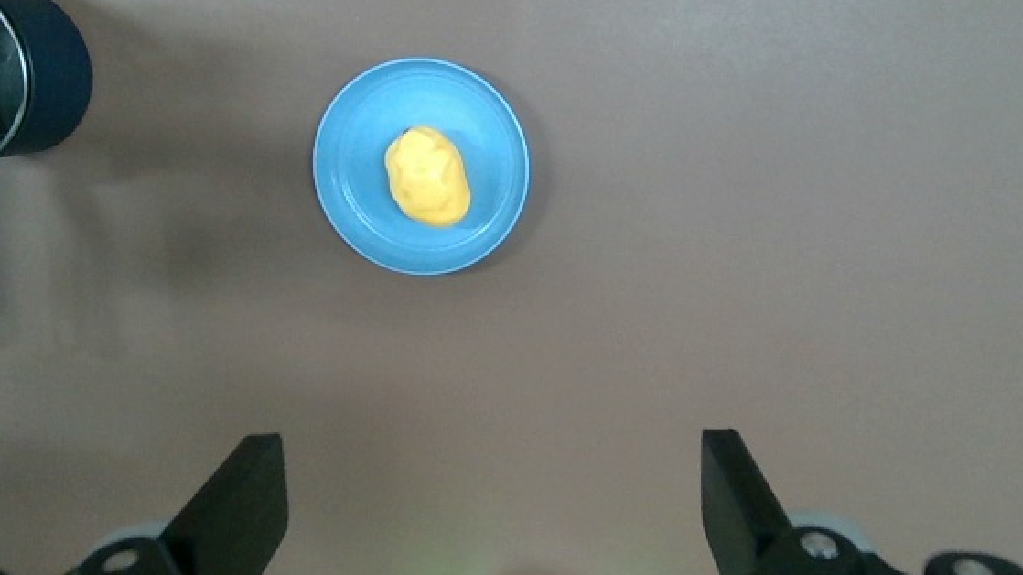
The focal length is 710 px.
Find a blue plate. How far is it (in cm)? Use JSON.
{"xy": [396, 96], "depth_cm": 64.3}
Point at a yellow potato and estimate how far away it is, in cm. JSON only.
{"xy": [423, 163], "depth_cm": 60.7}
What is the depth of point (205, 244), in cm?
69.3
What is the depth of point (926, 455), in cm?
67.6
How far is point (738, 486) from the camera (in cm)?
12.3
